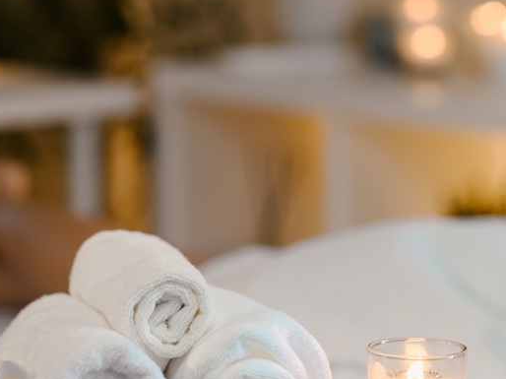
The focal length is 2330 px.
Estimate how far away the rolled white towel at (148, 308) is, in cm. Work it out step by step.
Opposite edges: (85, 241), (202, 335)
Actual size ~ 11.7 cm
Size in the image = sqrt((202 - 85)**2 + (335 - 241)**2) = 150 px
Depth = focal length * actual size / size in the image = 2330 * 11.7 / 150 = 181.7 cm
